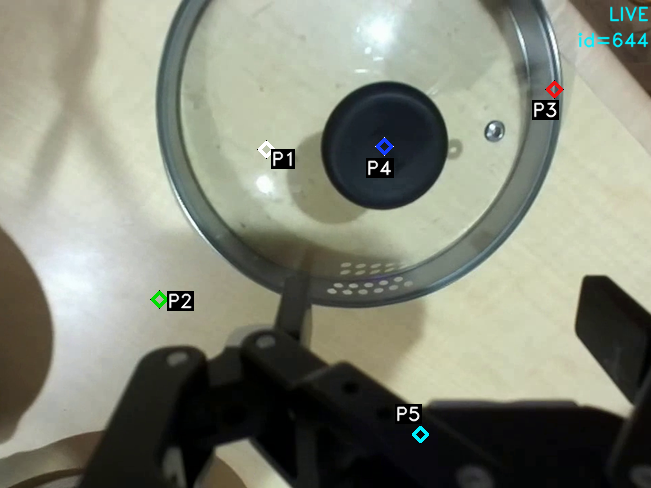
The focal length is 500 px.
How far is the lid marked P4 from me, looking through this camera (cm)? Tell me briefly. Roughly 20.4 cm from the viewpoint.
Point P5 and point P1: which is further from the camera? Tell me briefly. Point P1 lies farther out.
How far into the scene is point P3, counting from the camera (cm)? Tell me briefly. Roughly 26.2 cm.
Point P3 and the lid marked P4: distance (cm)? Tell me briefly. I'd say 12.3 cm.
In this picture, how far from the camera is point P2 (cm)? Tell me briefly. Roughly 32.1 cm from the viewpoint.
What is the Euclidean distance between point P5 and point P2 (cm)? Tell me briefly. Around 27.2 cm, point to point.
